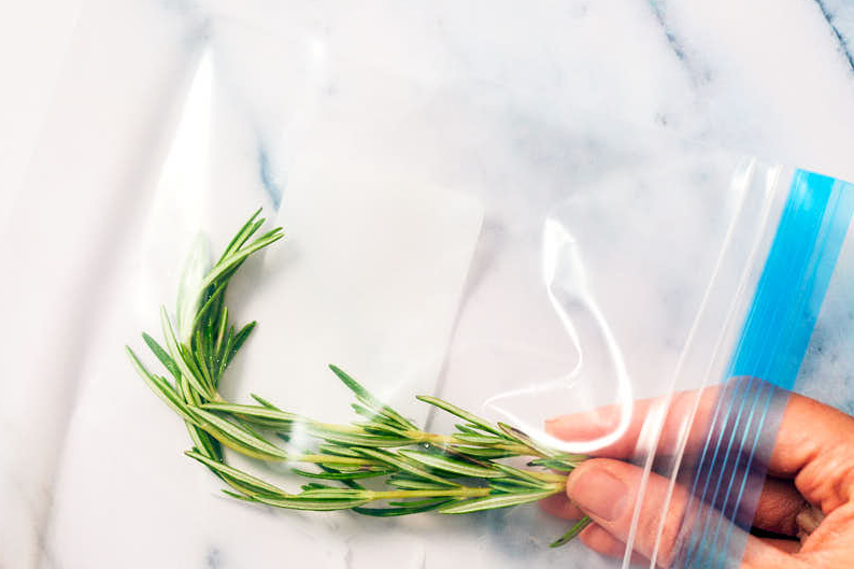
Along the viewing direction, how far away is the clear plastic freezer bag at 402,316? 0.343 metres
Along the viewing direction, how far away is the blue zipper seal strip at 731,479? 0.326 metres
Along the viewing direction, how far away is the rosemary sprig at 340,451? 0.331 metres
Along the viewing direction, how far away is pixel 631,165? 0.352 metres
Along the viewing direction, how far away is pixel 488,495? 0.333 metres
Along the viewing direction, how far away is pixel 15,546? 0.344 metres
